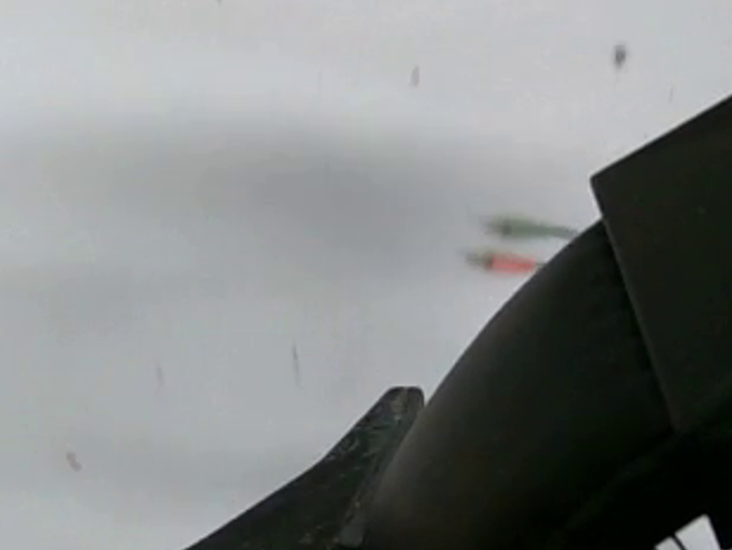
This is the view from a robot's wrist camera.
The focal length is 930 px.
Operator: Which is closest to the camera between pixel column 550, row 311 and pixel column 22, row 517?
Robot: pixel column 550, row 311
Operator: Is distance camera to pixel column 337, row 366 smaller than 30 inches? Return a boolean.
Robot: true
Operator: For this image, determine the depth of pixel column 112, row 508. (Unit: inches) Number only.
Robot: 16.6
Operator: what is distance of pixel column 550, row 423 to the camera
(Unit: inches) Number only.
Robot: 2.6
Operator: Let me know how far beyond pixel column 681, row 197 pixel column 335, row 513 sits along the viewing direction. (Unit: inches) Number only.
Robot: 0.9
